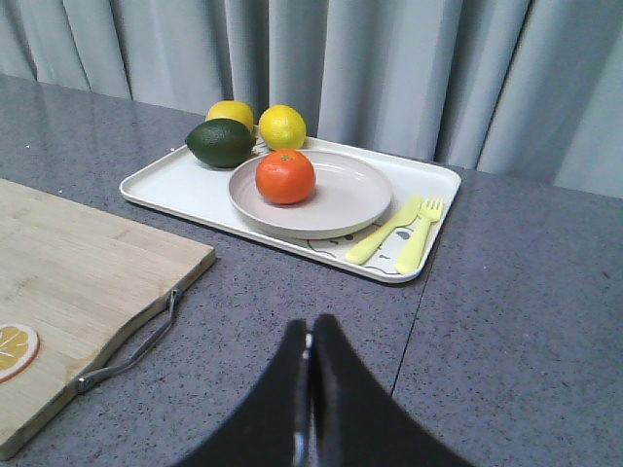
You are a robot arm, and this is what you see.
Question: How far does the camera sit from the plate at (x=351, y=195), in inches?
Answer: 24.1 inches

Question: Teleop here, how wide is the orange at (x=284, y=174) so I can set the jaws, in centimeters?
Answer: 6.9 centimeters

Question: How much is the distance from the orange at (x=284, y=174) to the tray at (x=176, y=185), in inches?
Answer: 6.1 inches

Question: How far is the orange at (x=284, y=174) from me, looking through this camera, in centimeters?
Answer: 54.8 centimeters

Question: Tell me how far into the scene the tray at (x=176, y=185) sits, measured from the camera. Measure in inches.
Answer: 24.1 inches

